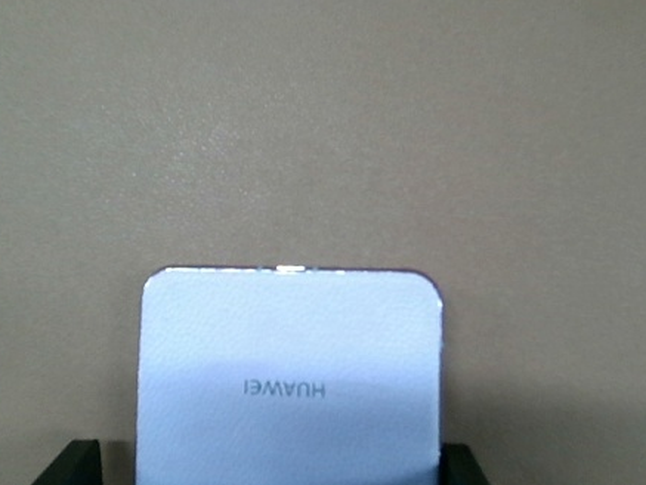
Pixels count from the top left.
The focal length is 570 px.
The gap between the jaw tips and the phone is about 2.8 cm.
